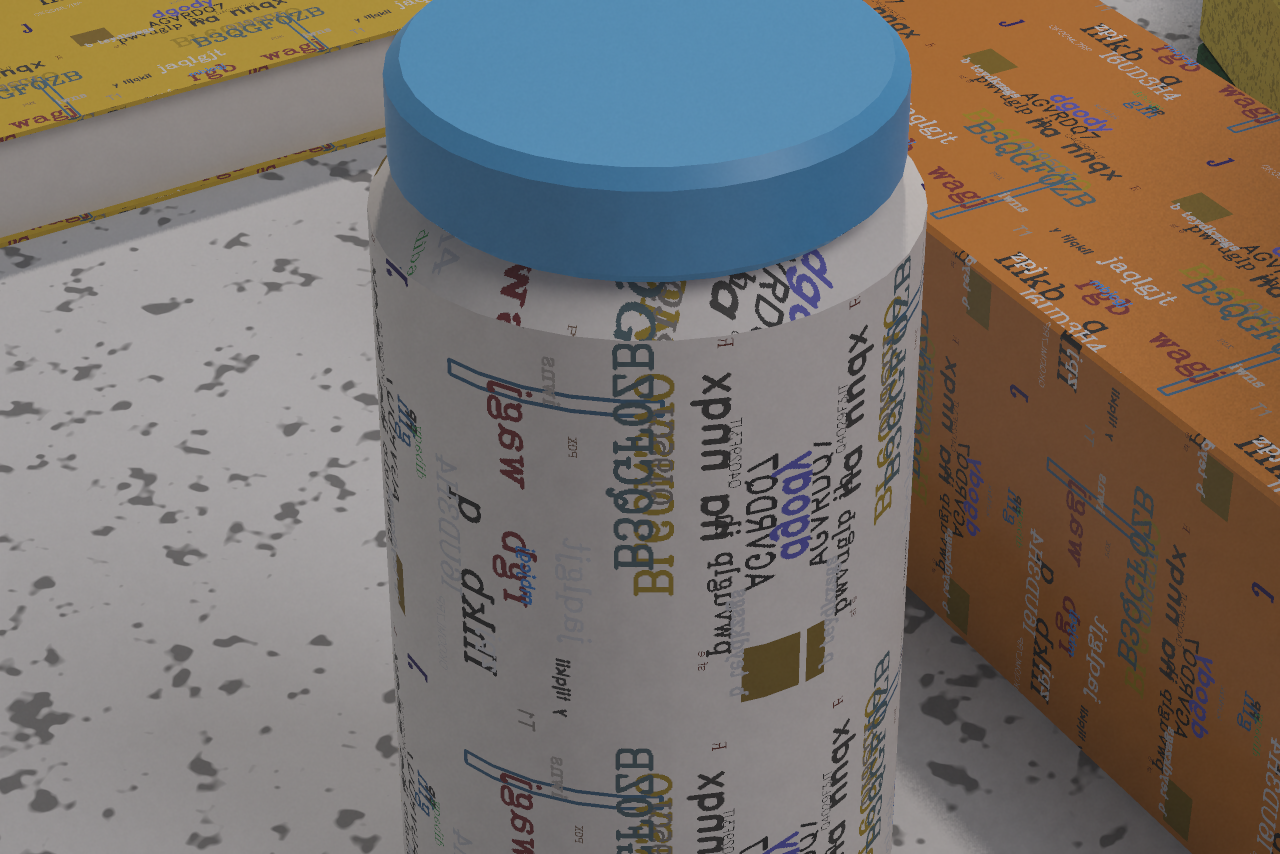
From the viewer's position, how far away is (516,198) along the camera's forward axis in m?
0.35

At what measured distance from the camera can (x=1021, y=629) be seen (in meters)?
0.47

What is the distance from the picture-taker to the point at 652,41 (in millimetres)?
374

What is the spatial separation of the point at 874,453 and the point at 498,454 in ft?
0.15

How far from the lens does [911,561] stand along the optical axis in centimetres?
49.5

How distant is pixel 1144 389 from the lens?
425mm

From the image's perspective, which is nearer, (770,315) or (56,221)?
(770,315)

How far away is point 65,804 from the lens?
0.46 metres

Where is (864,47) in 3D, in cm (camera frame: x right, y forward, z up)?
(2.7, 37.2, 4.6)

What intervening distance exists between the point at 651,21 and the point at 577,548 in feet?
0.21

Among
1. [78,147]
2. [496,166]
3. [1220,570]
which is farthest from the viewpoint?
[78,147]

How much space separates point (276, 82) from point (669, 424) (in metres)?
0.27

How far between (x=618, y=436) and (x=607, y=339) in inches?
0.52

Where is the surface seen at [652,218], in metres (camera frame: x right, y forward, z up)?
(0.001, 0.349, 0.024)

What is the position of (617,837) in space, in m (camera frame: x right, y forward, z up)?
(-0.003, 0.396, -0.053)

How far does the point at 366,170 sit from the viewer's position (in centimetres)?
61.8

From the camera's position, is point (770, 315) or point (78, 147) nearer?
point (770, 315)

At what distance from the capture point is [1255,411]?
0.42 metres

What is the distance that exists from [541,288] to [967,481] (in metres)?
0.13

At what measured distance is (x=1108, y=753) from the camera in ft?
1.50

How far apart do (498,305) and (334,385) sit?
0.644 feet

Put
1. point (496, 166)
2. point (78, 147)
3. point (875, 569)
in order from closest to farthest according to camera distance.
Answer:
point (496, 166) → point (875, 569) → point (78, 147)
